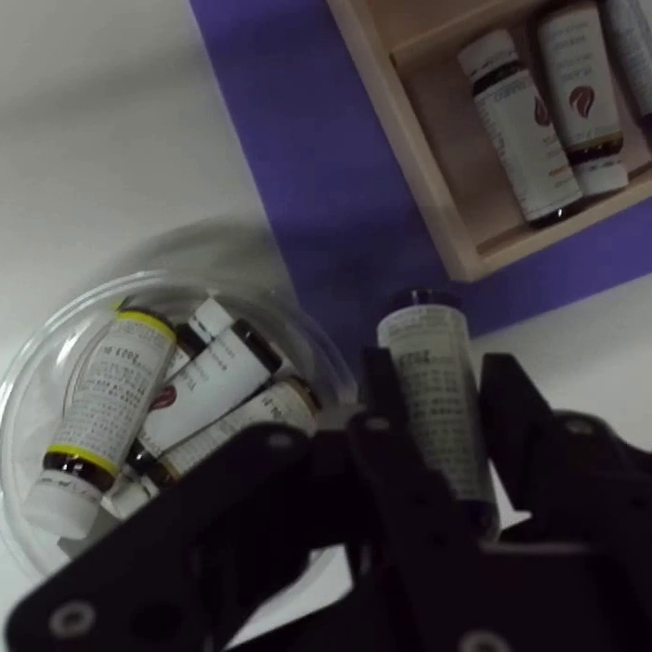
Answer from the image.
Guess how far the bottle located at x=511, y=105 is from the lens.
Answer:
27 cm
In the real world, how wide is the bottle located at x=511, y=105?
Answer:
2 cm
